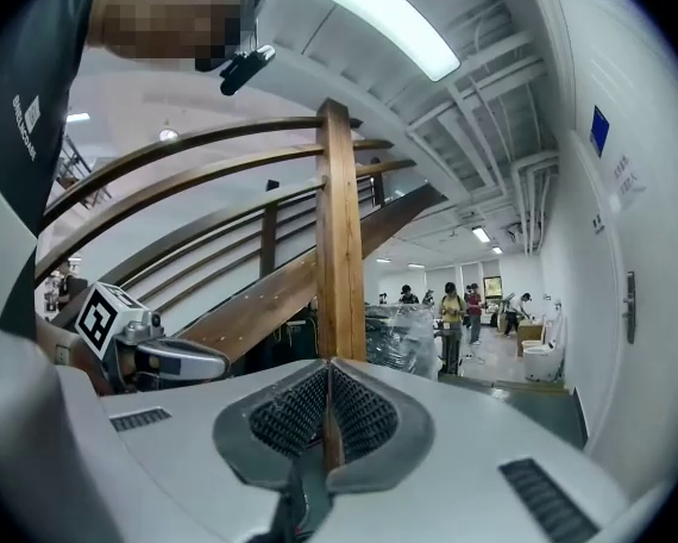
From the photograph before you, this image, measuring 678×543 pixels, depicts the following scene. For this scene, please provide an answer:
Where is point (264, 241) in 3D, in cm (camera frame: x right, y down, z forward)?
(-82.7, -33.9, 189.0)

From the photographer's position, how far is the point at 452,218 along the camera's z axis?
2555 mm

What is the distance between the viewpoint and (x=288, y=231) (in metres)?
2.08

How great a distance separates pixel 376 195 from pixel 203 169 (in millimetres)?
2968

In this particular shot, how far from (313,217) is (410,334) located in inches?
71.20

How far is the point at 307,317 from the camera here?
120.9cm

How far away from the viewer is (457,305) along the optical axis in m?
2.63

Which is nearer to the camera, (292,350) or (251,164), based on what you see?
(251,164)

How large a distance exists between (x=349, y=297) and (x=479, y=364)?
3095 mm

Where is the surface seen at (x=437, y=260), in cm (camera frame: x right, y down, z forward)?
(219.5, -24.7, 379.0)

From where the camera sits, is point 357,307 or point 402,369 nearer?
point 357,307

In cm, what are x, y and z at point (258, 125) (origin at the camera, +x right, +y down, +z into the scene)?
(-35.6, -66.8, 63.8)

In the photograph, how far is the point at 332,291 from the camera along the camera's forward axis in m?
0.70

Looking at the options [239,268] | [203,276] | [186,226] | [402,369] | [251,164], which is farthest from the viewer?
[239,268]

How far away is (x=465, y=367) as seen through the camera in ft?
7.77

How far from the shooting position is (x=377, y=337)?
1.17 m

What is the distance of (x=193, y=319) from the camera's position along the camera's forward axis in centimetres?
144.5

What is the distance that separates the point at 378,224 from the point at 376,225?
0.093 feet

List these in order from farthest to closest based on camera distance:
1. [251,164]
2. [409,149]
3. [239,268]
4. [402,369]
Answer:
1. [239,268]
2. [409,149]
3. [402,369]
4. [251,164]

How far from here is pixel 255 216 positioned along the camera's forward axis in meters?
1.90

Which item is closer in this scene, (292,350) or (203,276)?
(292,350)

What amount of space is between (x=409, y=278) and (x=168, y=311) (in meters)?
4.33

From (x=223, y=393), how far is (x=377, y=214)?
3.863ft
